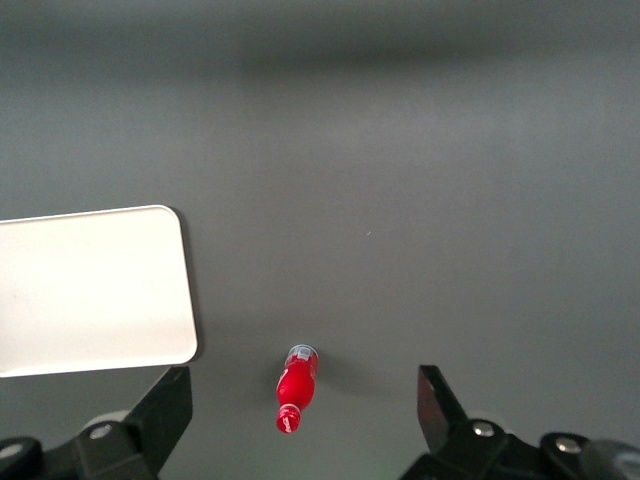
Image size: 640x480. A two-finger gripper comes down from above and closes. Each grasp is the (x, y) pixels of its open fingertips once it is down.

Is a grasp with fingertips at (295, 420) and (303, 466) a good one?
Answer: No

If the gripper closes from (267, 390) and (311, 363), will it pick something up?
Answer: No

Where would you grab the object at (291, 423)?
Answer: [[272, 401], [310, 408]]

